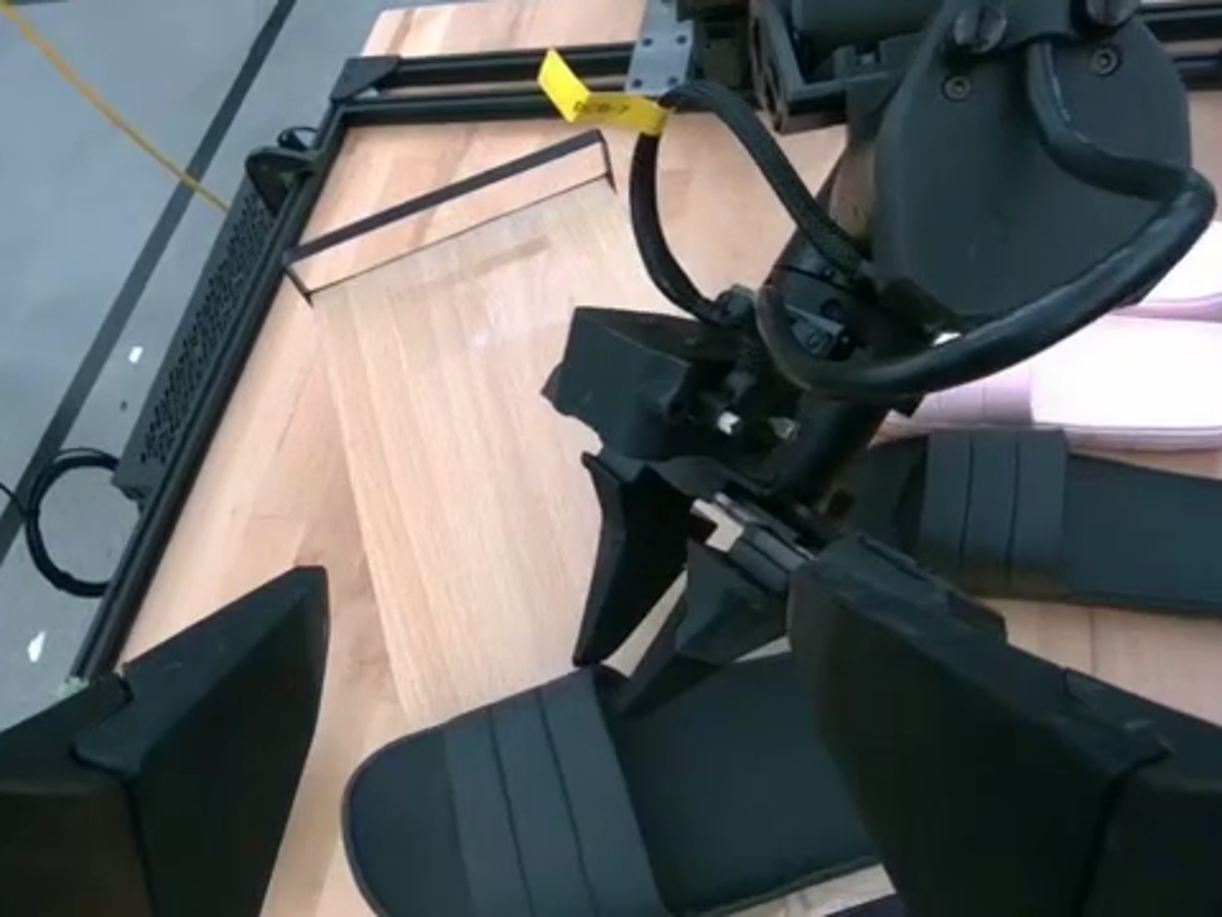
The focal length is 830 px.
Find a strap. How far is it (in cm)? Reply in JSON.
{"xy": [551, 841], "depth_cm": 28.8}
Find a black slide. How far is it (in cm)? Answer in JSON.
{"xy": [1032, 520], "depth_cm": 42.6}
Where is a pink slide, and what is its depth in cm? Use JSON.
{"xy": [1151, 385], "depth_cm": 47.6}
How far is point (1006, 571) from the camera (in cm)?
42.9
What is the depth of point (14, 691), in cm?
159.6
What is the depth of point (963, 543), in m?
0.44
